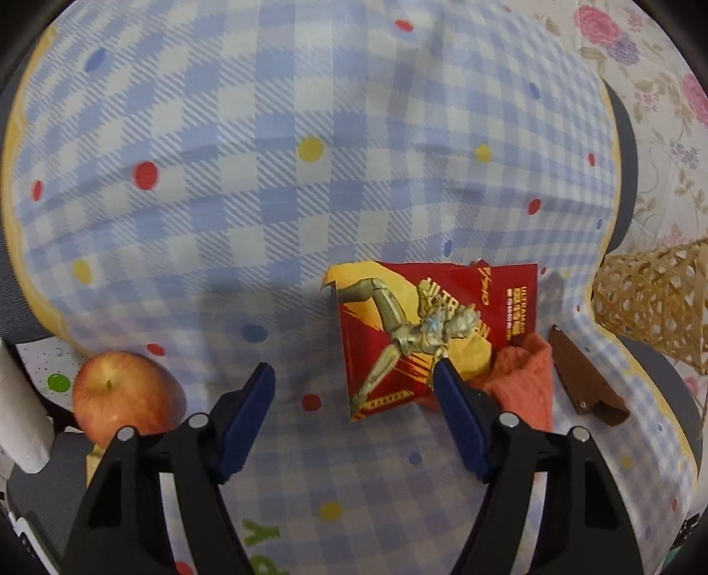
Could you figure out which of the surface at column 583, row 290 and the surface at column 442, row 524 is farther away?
the surface at column 583, row 290
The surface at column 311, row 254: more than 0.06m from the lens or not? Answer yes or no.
yes
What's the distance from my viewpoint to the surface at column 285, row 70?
0.077m
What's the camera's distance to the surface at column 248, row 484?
0.128m
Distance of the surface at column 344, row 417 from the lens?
0.185m
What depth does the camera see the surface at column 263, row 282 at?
0.127m
